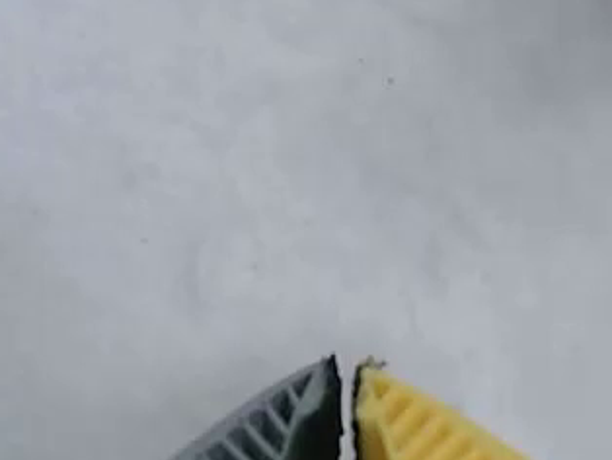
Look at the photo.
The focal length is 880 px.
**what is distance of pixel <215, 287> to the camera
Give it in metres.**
approximately 0.170 metres

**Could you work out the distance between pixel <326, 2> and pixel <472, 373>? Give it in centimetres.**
approximately 8.0 centimetres

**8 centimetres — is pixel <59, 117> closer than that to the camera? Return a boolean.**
false

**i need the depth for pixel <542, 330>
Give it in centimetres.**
approximately 14.8 centimetres

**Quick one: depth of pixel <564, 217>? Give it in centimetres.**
approximately 15.1 centimetres

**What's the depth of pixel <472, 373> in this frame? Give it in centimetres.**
approximately 15.0 centimetres

